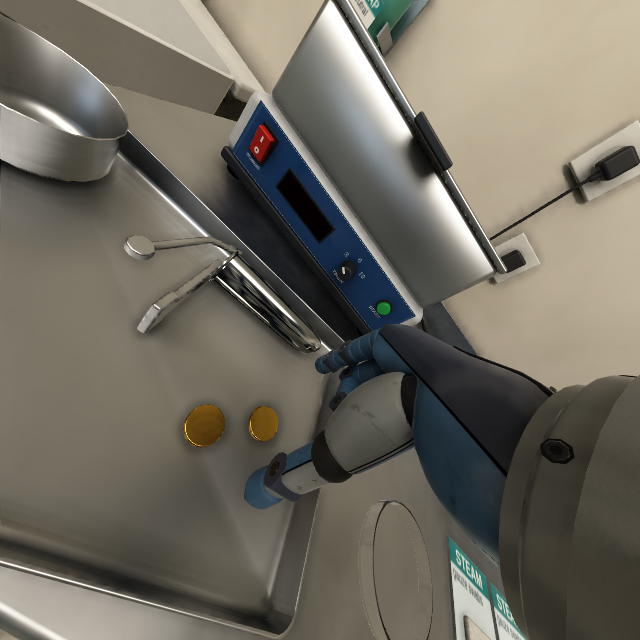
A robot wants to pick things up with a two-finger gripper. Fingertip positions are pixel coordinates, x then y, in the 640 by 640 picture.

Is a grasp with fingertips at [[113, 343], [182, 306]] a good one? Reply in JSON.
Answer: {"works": true}

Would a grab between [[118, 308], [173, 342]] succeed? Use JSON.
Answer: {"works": true}

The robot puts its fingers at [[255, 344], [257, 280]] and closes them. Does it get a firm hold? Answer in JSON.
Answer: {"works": true}

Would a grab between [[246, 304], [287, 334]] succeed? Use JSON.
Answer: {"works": false, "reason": "too_narrow"}

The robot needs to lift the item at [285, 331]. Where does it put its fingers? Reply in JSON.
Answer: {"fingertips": [[215, 312], [224, 252]]}

